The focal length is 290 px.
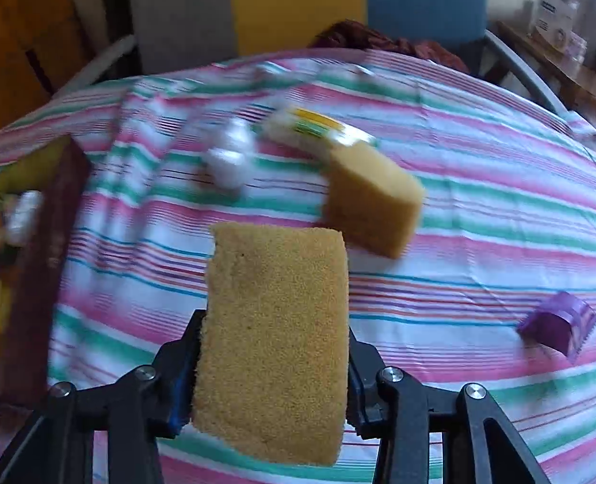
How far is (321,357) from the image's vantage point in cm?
8.5

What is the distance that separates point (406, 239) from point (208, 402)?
15.6 cm

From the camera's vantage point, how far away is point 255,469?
12.8cm

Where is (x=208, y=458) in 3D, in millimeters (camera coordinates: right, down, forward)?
(-48, 126, 130)

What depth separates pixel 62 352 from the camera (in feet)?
0.53

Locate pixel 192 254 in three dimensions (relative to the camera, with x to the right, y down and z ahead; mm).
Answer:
(-77, 9, 205)

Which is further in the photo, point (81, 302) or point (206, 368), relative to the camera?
point (81, 302)

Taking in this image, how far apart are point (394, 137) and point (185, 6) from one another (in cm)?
83.2

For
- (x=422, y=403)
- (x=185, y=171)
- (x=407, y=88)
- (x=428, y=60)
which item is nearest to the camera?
(x=422, y=403)

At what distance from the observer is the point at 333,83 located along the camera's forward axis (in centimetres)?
29.9

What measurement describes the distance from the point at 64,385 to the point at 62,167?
246mm

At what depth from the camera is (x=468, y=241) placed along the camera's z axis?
20.9cm

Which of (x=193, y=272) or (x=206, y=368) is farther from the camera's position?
(x=193, y=272)

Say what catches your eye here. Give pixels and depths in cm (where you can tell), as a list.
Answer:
- purple packet (560,321)
- yellow-green packet (316,130): 24.1 cm
- yellow sponge (273,336): 8.9 cm
- white wad (229,159): 21.7 cm

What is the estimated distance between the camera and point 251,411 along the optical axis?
7.7 cm

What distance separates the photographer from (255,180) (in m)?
0.24

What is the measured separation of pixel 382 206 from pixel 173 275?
149 millimetres

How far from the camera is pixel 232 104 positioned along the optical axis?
305 mm
